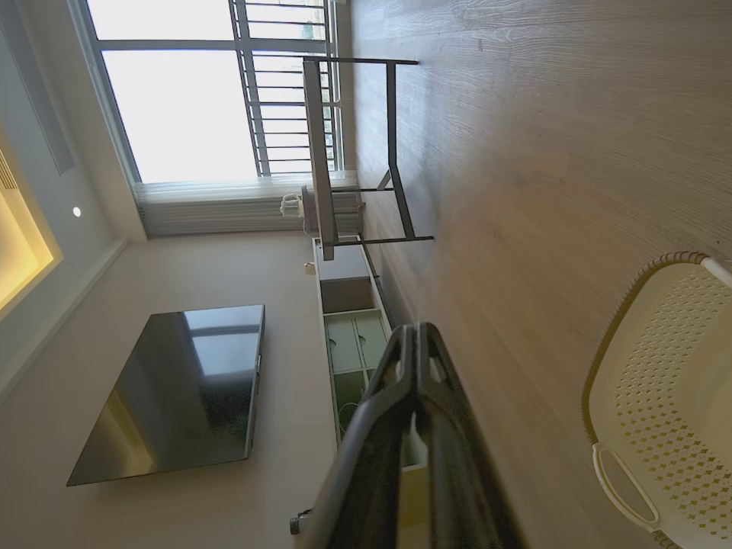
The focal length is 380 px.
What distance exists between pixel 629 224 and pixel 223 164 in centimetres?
366.5

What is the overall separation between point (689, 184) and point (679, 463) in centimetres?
35.9

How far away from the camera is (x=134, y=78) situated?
3215mm

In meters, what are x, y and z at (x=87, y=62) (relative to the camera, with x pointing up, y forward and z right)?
(1.528, 2.855, -2.004)

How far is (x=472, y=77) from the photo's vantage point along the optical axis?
46.72 inches

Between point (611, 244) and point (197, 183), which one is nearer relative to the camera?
point (611, 244)

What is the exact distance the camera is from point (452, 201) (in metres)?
1.467

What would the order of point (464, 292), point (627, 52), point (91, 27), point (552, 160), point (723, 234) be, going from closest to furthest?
point (723, 234)
point (627, 52)
point (552, 160)
point (464, 292)
point (91, 27)

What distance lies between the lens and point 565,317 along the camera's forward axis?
763mm

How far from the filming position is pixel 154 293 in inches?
110.48

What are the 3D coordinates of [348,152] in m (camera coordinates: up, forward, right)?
(1.171, 3.632, -0.169)

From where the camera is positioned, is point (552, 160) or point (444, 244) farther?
point (444, 244)

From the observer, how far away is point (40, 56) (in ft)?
9.023

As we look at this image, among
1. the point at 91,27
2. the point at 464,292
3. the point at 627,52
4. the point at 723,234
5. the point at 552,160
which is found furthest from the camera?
the point at 91,27

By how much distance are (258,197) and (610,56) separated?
3313 millimetres

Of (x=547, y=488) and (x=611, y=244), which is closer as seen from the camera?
(x=611, y=244)

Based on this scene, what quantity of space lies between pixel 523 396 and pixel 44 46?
3695 millimetres

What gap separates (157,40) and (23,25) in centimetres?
83.0

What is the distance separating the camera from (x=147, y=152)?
11.547 ft

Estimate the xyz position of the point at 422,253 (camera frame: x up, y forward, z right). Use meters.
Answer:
(0.111, 1.983, 0.297)

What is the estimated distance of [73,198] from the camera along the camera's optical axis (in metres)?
3.007

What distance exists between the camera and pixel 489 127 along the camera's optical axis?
42.97 inches

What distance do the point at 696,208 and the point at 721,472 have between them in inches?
13.04
